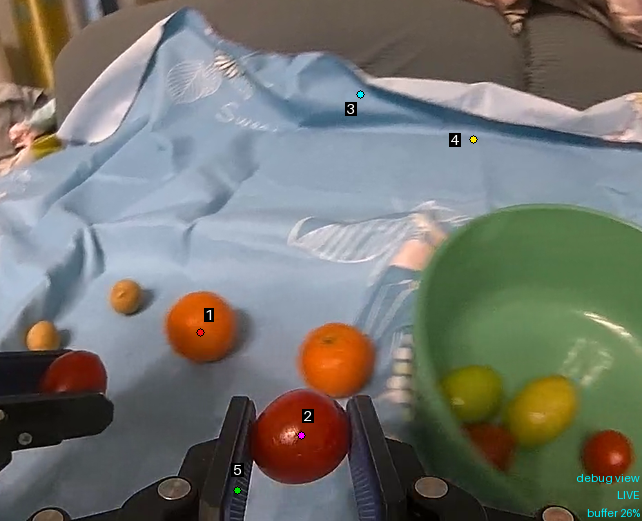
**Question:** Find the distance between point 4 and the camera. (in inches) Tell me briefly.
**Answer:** Looks like 19.5 in.

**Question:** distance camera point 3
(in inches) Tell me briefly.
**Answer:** Roughly 20.3 in from the viewpoint.

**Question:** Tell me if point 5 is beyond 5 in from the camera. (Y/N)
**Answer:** N

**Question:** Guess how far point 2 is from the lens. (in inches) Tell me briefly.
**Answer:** I'd say 4.0 in.

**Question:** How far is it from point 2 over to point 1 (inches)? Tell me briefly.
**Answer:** Estimated: 6.2 in.

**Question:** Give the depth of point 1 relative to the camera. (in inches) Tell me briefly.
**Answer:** 9.5 in.

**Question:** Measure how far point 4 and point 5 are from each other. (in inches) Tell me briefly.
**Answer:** Straight line: 19.9 in.

